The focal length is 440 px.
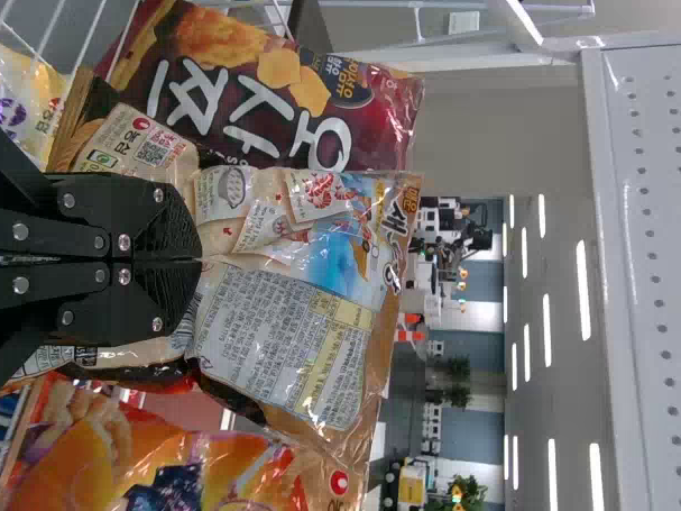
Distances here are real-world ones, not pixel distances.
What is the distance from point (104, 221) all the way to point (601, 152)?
0.303 metres

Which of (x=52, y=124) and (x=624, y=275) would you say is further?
(x=52, y=124)

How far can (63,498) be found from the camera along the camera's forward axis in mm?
239

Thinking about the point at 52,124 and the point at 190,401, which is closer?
the point at 190,401

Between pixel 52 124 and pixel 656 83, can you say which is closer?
pixel 656 83

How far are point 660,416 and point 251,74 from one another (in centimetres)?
33.5

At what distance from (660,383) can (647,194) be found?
0.119 metres

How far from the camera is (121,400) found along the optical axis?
0.267 metres

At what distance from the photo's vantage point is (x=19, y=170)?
10.0 centimetres

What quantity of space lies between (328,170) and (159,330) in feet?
0.698

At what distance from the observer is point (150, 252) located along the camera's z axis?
0.144 m

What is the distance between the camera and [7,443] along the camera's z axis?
0.852ft

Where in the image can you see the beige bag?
(311,259)

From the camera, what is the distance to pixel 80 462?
0.247 meters

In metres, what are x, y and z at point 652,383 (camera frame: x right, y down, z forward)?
(0.175, 0.072, 0.242)

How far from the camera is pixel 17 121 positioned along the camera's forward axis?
0.410 meters

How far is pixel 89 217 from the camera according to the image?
11.7 cm

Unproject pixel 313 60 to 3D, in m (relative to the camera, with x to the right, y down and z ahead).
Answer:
(-0.021, -0.152, 0.342)
